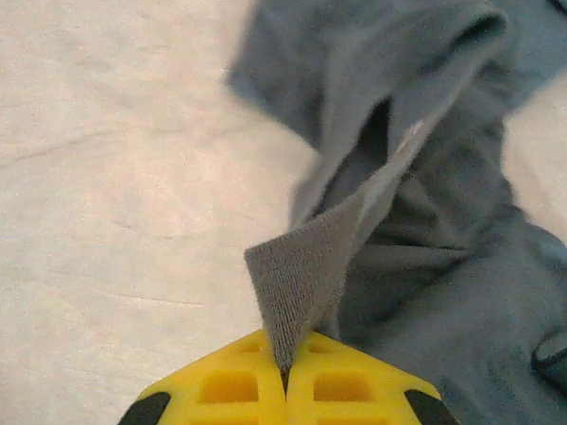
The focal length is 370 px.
Prompt: I'd like to know how much farther point column 163, row 27 is than point column 471, row 267 from where the camera is.
Response: 0.055 m.

Prompt: From the camera's point of view, is point column 478, row 417 or point column 25, row 318 farther away?
Response: Point column 25, row 318.

Prompt: Point column 471, row 267 from point column 549, row 373, distance?
Response: 0.086 m.

Prompt: Tell me how far into the scene point column 549, row 373 sits, measured from the camera.
Response: 0.254 m.

Prompt: Could you estimate how far point column 154, row 263 is from the camera?
Response: 0.292 m.

Prompt: Tell me the distance from the camera to point column 395, row 204.
Response: 0.273 m.

Prompt: How far does point column 395, row 204 sit from point column 163, row 27?
Response: 0.254 m.

Prompt: Any idea how far point column 25, row 318 is from point column 478, row 417?
Response: 0.340 m.

